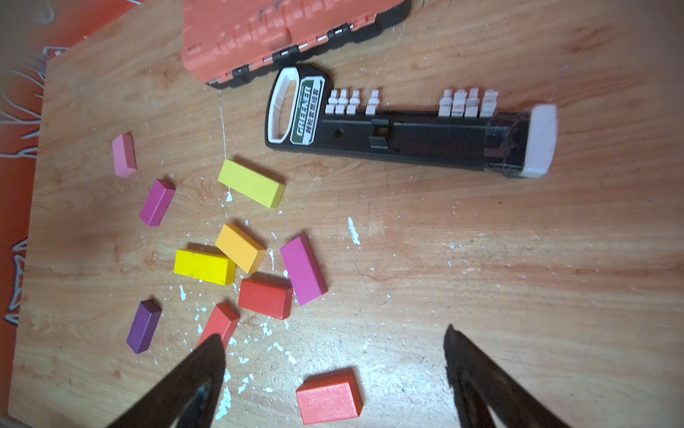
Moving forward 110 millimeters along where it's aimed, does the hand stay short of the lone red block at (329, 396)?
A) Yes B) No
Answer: B)
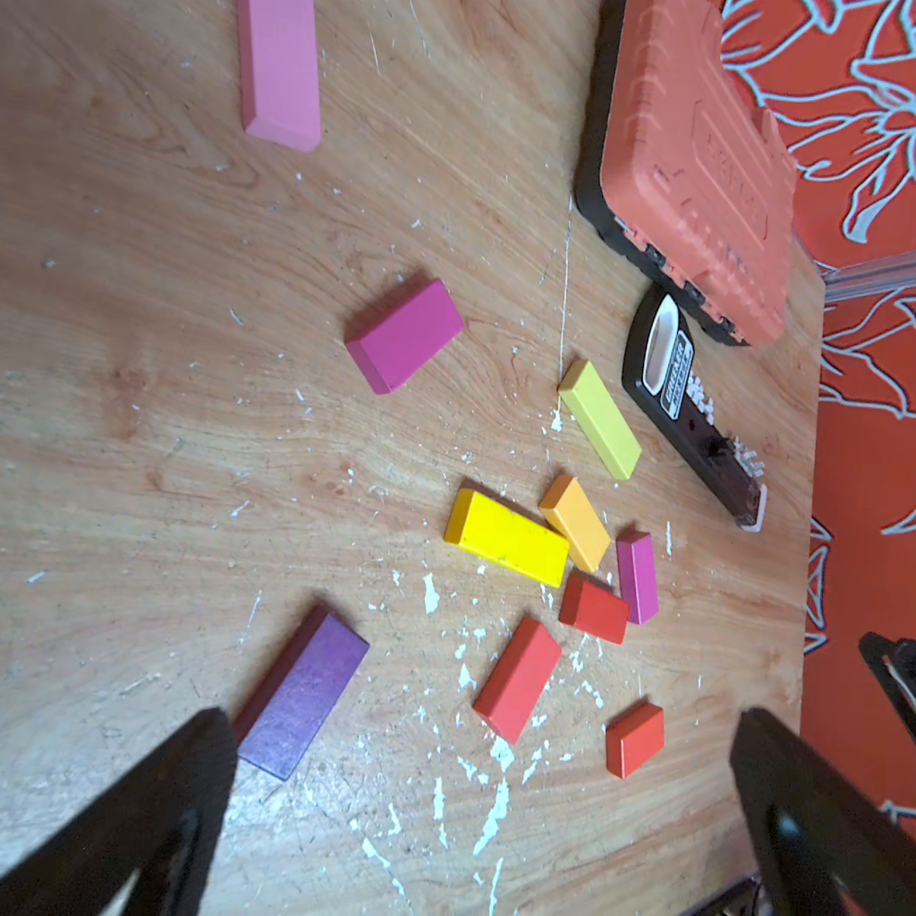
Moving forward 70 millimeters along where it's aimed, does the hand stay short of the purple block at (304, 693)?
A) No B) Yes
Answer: B)
